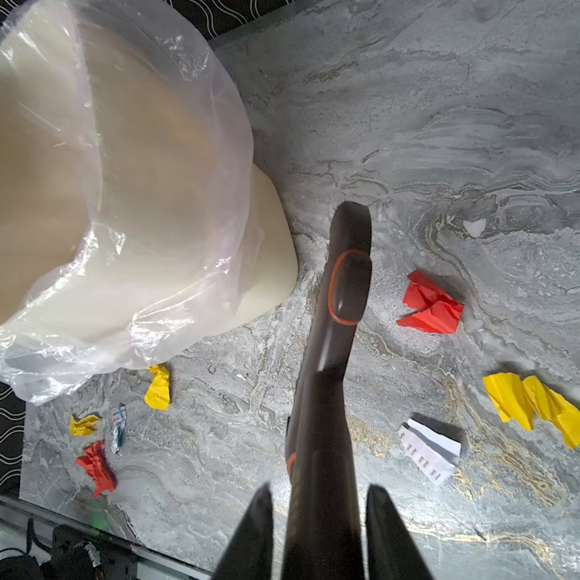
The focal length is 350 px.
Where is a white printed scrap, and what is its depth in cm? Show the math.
Location: (420, 441)
Opposite edges: (418, 466), (435, 432)
Apparent size = sqrt((435 - 418)^2 + (466 - 432)^2) = 38 px
Actual size: about 3.7 cm
Distance = focal length * actual size / apparent size = 350 * 3.7 / 38 = 34.1 cm
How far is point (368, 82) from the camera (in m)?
0.425
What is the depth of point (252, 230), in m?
0.299
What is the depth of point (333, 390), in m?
0.120
